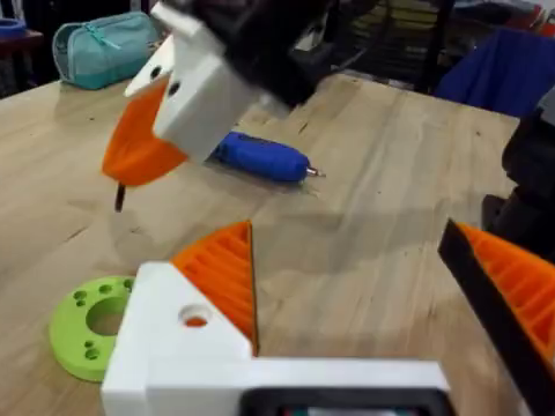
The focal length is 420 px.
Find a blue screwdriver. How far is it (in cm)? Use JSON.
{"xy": [258, 156], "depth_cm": 52.0}
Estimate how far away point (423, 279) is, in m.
0.413
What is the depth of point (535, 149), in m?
0.350
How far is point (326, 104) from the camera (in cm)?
76.9
